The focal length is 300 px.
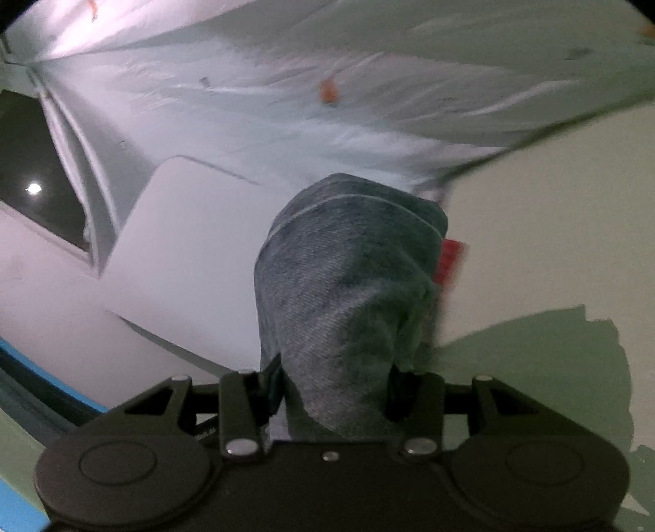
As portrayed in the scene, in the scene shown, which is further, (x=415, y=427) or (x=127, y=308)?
(x=127, y=308)

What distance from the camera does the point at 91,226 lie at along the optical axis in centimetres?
49.9

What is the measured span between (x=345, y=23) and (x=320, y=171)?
0.336 m

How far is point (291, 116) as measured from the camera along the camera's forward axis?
0.482 metres

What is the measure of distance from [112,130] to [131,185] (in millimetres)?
151

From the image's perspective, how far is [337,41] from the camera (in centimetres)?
29.5

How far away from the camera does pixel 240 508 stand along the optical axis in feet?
0.125

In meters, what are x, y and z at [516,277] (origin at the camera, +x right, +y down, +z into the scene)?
(0.217, -0.005, 0.317)

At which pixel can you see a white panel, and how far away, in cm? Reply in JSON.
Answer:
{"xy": [184, 246], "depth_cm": 55.1}

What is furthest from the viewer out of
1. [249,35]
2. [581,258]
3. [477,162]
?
[477,162]

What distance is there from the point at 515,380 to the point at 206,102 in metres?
0.667

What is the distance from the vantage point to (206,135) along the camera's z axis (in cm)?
54.0

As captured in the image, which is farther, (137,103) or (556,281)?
(137,103)

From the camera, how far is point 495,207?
394 millimetres

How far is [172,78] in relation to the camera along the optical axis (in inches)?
16.90

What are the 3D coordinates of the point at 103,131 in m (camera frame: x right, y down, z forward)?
(-0.530, -0.345, 0.485)

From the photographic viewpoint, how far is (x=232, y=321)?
0.558 meters

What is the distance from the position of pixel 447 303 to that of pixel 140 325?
55.2 cm
